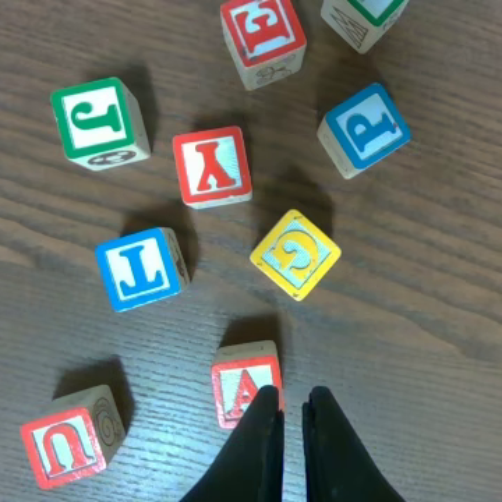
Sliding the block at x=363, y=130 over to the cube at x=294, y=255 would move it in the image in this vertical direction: down.
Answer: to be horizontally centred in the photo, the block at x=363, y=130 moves left.
